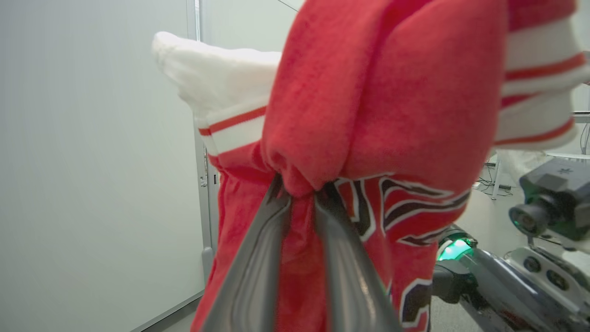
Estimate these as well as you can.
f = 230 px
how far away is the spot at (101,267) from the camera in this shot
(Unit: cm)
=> 56.5 cm
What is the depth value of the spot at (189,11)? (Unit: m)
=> 0.682 m
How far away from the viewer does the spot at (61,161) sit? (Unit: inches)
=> 19.2 in
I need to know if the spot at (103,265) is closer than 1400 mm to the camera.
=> yes
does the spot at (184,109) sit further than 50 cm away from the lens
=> yes
